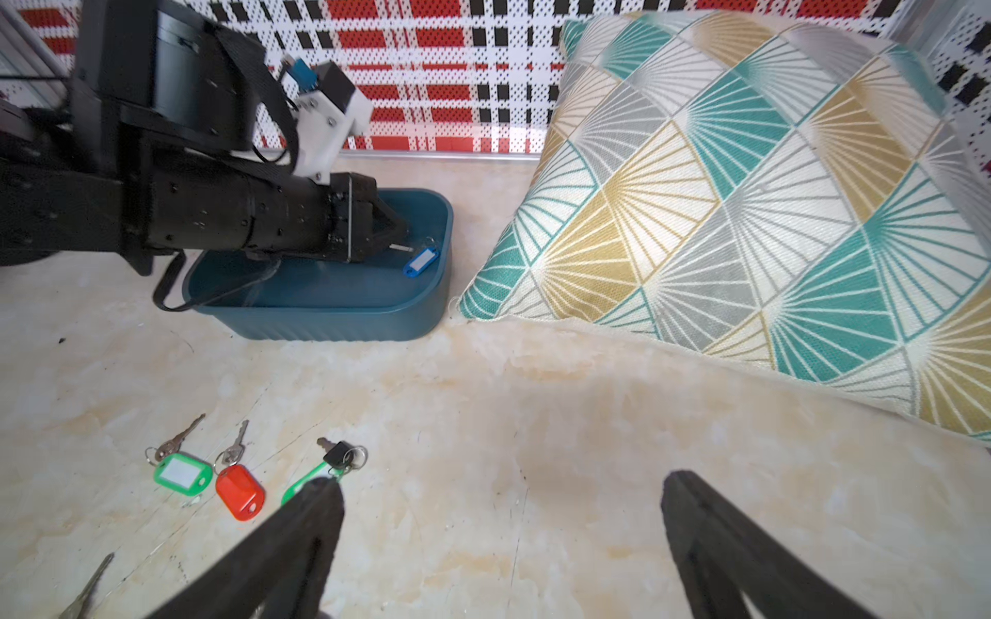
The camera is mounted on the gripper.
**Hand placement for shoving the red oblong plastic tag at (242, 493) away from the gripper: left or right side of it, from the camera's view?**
Right.

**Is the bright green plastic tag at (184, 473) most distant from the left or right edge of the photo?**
Right.

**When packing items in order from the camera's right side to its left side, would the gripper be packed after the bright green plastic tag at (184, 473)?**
No.

